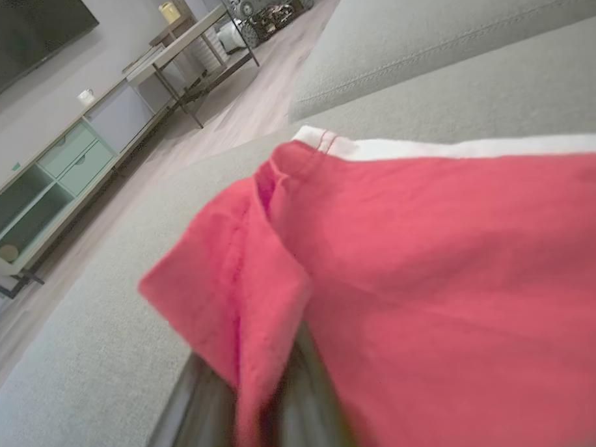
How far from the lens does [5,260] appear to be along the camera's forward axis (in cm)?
152.2

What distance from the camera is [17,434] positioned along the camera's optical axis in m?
0.251

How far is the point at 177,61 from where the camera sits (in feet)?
9.094

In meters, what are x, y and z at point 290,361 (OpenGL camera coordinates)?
(-0.002, -0.030, -0.068)

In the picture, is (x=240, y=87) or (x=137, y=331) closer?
(x=137, y=331)

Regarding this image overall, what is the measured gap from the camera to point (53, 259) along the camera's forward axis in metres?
1.790

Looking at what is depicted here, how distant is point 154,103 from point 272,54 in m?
0.971

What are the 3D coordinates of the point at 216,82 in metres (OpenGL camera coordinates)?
(-0.578, 0.999, -2.295)

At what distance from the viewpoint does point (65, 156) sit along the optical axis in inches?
71.35

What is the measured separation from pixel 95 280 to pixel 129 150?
216.8cm

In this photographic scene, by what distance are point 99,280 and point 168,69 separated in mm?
2750

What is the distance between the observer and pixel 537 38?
0.891 ft

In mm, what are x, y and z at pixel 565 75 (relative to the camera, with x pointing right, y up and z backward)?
(159, 88, -214)

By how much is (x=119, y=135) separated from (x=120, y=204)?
0.609 metres

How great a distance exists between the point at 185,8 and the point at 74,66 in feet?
3.878

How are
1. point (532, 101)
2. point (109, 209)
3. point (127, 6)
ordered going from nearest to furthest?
1. point (532, 101)
2. point (109, 209)
3. point (127, 6)

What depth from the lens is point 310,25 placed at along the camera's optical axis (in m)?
2.486

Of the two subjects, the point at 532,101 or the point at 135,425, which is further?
the point at 532,101

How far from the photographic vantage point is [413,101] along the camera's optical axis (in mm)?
283

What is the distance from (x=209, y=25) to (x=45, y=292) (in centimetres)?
181.8

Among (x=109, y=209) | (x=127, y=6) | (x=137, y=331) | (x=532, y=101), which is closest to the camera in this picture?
(x=532, y=101)

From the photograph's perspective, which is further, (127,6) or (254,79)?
(127,6)

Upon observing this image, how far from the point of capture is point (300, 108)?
1.829 feet
